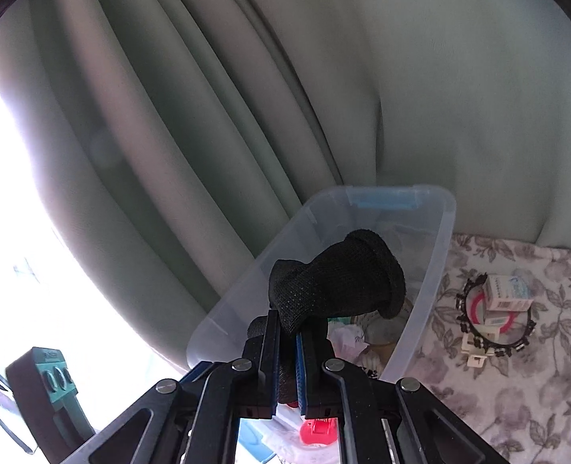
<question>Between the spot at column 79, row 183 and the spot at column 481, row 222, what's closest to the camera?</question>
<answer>the spot at column 79, row 183</answer>
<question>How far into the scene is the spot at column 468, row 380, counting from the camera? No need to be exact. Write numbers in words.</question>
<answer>nineteen centimetres</answer>
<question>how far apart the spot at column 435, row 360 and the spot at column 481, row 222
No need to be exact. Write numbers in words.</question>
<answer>twenty-three centimetres</answer>
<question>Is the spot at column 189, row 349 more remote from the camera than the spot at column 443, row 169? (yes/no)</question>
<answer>no</answer>
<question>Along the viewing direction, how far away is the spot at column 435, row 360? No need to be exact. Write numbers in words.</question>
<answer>twenty-four centimetres</answer>
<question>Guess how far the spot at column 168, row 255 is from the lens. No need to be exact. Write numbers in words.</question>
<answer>twenty-five centimetres</answer>
